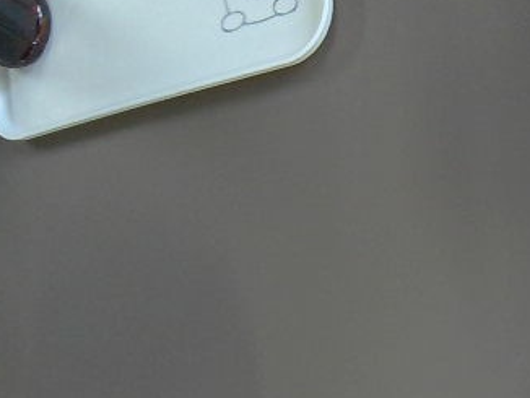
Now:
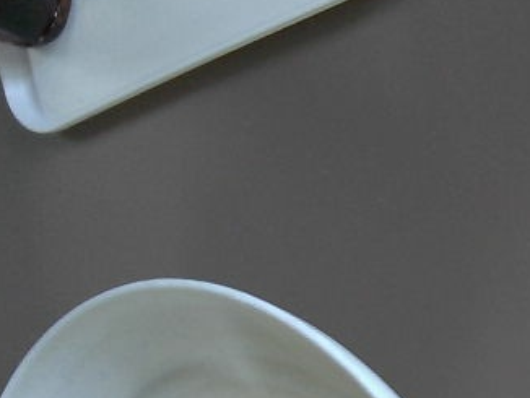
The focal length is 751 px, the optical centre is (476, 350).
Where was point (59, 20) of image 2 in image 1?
[37, 48]
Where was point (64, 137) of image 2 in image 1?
[29, 145]
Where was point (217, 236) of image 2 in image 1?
[143, 248]
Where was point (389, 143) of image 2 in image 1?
[288, 191]
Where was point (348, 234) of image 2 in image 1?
[248, 261]
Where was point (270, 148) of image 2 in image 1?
[195, 181]
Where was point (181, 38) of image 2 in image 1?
[134, 79]
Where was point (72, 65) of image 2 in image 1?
[43, 88]
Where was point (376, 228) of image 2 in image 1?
[270, 259]
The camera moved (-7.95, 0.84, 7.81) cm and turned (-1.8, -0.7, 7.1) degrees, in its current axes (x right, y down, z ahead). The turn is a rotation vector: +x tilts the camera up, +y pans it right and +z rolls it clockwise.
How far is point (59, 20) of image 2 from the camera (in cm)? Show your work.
Match in image 1: (37, 48)
Lens distortion: small
Corrected for the turn = (37, 48) rotated by (1.8, 0.7, -7.1) degrees = (9, 79)
Disparity in y = 79 − 20 = 59 px
Pixels from centre = 79 − 350 = -271 px
Depth = (focal length × move down − pixels from centre × move ahead) / disparity = (751 × 0.84 − (-271) × 7.81) / 59 = (630.84 − (-2116.51)) / 59 = 2747.35 / 59 = 46.6 cm
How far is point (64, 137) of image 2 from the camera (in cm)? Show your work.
Match in image 1: (29, 145)
Lens distortion: small
Corrected for the turn = (29, 145) rotated by (1.8, 0.7, -7.1) degrees = (15, 178)
Disparity in x = 15 − 64 = -49 px
Pixels from centre = 15 − 476 = -461 px
Depth = (focal length × move right − pixels from centre × move ahead) / disparity = (751 × (-7.95) − (-461) × 7.81) / (-49) = (-5970.45 − (-3600.41)) / (-49) = -2370.04 / (-49) = 48.4 cm
